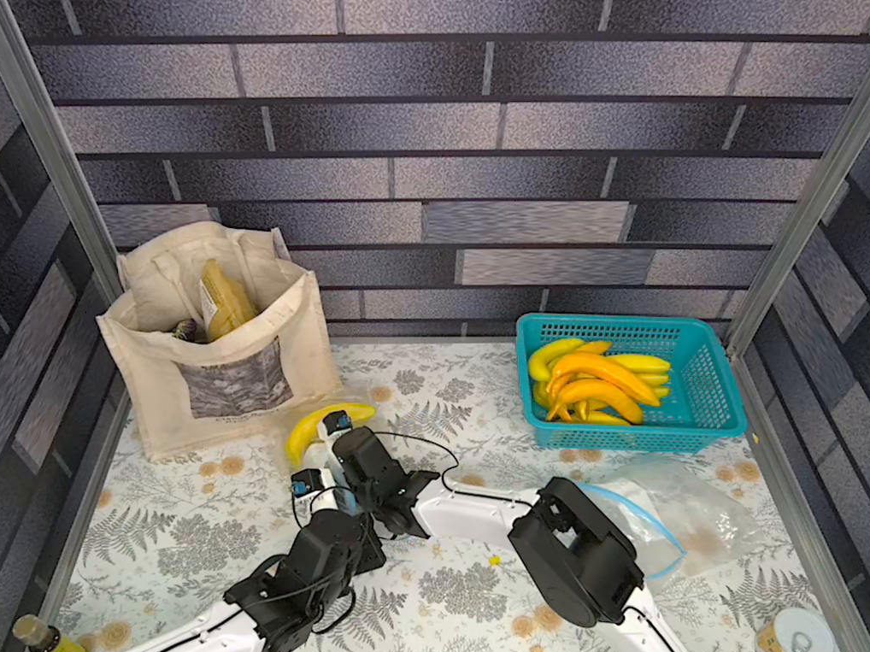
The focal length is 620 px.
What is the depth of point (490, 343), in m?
1.250
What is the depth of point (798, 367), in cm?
107.8
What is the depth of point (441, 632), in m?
0.877
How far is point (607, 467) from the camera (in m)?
1.056
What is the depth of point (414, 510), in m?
0.763
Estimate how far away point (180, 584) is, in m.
0.920
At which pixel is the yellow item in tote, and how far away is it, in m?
(234, 305), 0.956 m
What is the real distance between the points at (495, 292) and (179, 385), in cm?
60.3
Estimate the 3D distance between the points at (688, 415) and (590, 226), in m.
0.380
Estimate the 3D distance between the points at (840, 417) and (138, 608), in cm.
110.9
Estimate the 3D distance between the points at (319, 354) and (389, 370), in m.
0.205
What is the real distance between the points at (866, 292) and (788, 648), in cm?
53.0
